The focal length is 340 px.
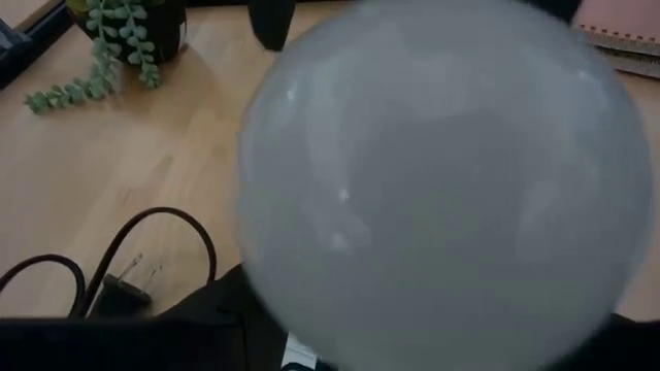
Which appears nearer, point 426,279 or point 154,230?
point 426,279

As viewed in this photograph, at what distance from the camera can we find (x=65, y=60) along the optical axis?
1.143ft

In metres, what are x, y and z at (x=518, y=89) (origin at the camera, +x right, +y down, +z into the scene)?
(0.030, -0.016, 0.053)

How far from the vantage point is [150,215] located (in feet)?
0.722

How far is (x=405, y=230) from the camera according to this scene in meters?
0.053

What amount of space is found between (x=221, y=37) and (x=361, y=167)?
36.0 cm

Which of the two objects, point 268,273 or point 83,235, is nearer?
point 268,273

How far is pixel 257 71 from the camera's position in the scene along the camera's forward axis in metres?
0.312

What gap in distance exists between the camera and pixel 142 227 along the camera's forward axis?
0.706ft

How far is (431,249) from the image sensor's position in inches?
2.05

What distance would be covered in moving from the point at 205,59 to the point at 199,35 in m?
0.050

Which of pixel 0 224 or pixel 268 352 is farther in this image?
pixel 0 224

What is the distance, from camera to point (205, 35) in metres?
0.359

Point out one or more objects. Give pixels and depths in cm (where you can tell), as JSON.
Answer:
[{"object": "white lightbulb", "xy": [439, 180], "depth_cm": 5.3}, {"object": "pink notebook", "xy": [619, 27], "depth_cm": 27.3}, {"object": "wooden tabletop", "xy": [134, 145], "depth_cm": 26.3}, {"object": "small plant", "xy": [120, 32], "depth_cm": 27.4}, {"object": "black cord", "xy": [126, 298]}]

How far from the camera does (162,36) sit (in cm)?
30.1

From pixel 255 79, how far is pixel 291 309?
0.278 meters

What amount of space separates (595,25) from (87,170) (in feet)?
1.392

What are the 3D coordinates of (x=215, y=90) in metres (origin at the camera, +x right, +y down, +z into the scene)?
(-0.106, -0.088, 0.300)
